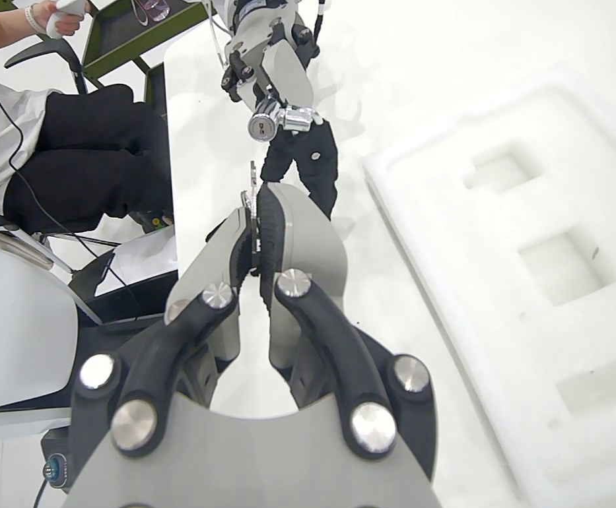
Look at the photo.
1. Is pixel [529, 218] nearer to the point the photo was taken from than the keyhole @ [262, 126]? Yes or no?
no
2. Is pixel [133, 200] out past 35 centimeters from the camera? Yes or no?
yes
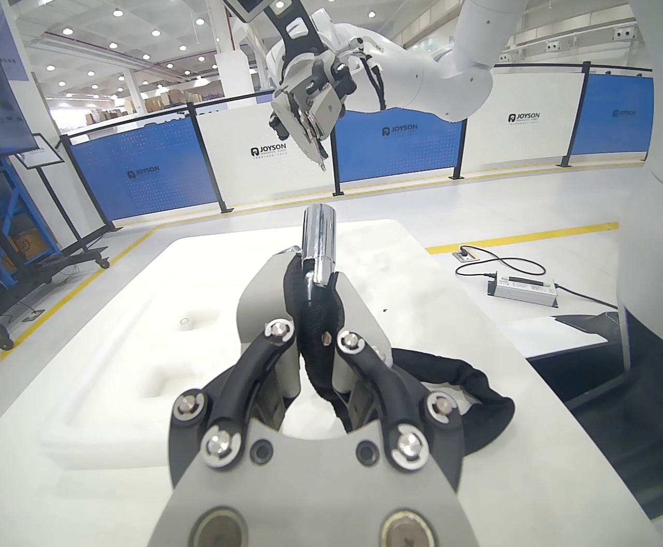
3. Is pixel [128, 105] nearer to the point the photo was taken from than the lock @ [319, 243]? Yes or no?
no
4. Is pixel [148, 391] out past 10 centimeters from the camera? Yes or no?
yes
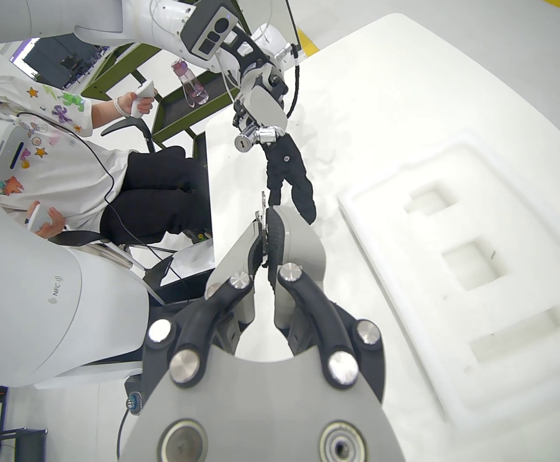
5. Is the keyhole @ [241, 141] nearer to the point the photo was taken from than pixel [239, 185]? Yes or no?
yes
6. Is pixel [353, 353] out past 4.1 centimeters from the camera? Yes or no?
yes
